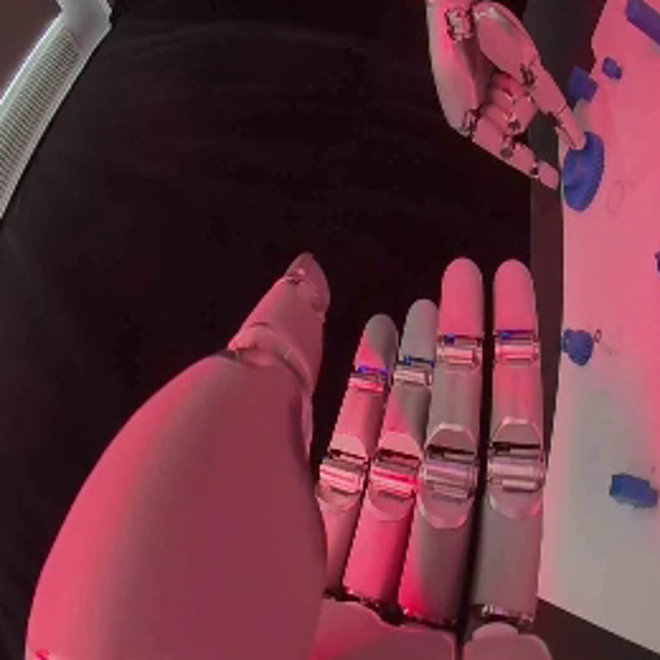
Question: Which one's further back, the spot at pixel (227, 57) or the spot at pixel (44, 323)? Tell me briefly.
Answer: Looks like the spot at pixel (227, 57).

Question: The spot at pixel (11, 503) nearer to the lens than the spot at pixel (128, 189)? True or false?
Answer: true

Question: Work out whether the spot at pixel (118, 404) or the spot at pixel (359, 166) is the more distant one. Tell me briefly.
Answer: The spot at pixel (359, 166) is further away.

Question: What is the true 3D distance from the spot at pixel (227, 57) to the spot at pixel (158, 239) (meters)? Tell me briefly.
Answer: The distance is about 0.57 m.

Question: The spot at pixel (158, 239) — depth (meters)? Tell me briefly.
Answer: Depth: 0.71 m.

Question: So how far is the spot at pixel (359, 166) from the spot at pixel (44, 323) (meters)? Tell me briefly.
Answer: It comes to 0.80 m.

